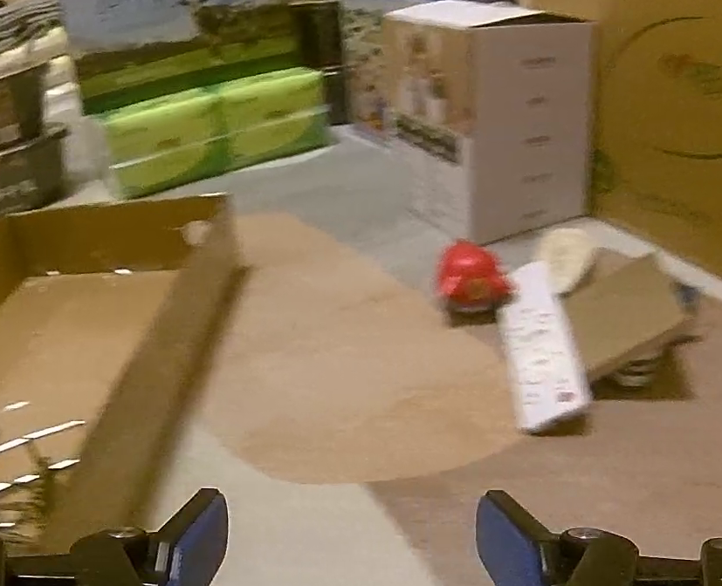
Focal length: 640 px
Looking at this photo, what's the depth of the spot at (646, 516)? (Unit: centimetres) Relative to the camera, the spot at (646, 516) sits at a depth of 28.0 cm.
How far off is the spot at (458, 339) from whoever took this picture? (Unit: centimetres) From the lens, the spot at (458, 339) is about 41.9 cm away.
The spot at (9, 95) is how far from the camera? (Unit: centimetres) The spot at (9, 95) sits 64.3 cm from the camera.
